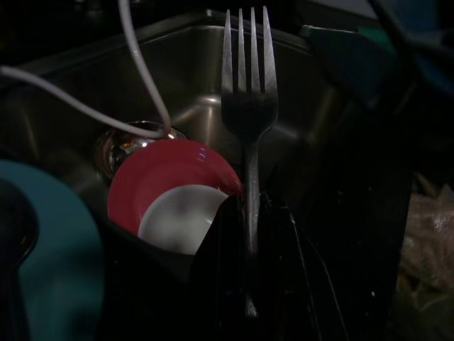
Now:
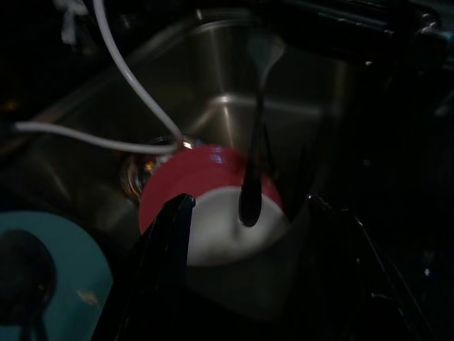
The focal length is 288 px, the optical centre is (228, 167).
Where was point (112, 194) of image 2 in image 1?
[82, 164]
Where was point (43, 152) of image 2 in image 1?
[24, 103]
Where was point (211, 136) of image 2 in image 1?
[191, 132]
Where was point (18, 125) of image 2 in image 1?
[3, 68]
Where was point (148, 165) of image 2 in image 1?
[125, 144]
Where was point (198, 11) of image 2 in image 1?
[208, 10]
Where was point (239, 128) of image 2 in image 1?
[219, 131]
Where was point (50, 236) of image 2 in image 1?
[35, 190]
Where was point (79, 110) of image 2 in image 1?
[71, 71]
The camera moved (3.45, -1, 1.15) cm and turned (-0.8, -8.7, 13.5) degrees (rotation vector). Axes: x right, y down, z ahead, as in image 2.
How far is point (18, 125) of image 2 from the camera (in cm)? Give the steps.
Same point in image 1: (3, 68)
Lens distortion: small
Corrected for the turn = (3, 68) rotated by (0.8, 8.7, -13.5) degrees = (51, 119)
Disparity in x = 51 − 18 = 33 px
Pixels from centre = 51 − 228 = -177 px
Depth = (focal length × move right − pixels from centre × move ahead) / disparity = (288 × 3.45 − (-177) × 1.15) / 33 = (993.6 − (-203.55)) / 33 = 1197.15 / 33 = 36.3 cm
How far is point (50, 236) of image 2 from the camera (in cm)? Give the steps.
Same point in image 1: (35, 190)
Lens distortion: small
Corrected for the turn = (35, 190) rotated by (0.8, 8.7, -13.5) degrees = (102, 220)
Disparity in x = 102 − 50 = 52 px
Pixels from centre = 102 − 228 = -126 px
Depth = (focal length × move right − pixels from centre × move ahead) / disparity = (288 × 3.45 − (-126) × 1.15) / 52 = (993.6 − (-144.9)) / 52 = 1138.5 / 52 = 21.9 cm
